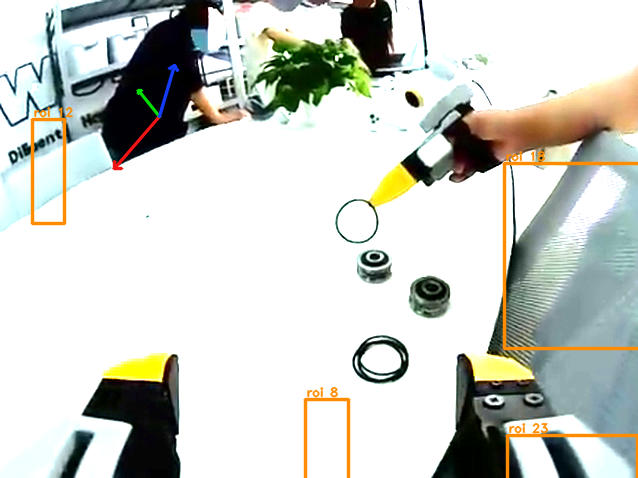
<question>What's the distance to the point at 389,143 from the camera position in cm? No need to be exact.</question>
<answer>73 cm</answer>
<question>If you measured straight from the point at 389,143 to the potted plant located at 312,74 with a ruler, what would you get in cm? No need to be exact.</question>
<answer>32 cm</answer>
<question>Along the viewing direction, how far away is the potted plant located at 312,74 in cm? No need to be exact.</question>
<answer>81 cm</answer>
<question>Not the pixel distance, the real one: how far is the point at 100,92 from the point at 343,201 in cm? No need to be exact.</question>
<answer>267 cm</answer>
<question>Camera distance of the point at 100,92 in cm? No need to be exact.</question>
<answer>193 cm</answer>
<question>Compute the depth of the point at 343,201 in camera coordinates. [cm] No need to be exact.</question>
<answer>49 cm</answer>
